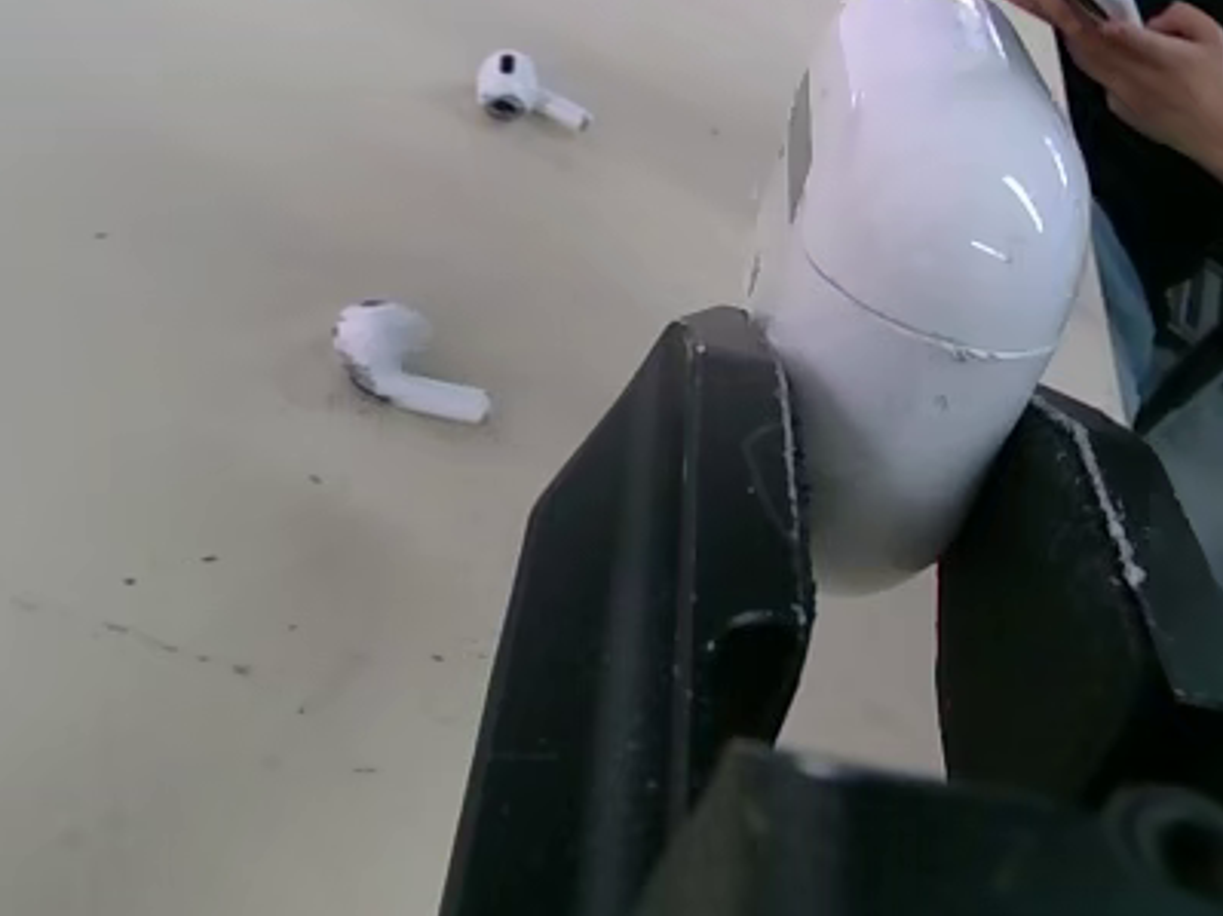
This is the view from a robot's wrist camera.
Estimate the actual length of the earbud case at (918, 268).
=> about 4.4 centimetres
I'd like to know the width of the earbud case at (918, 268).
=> about 2.1 centimetres
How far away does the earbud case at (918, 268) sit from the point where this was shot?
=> about 7.5 centimetres
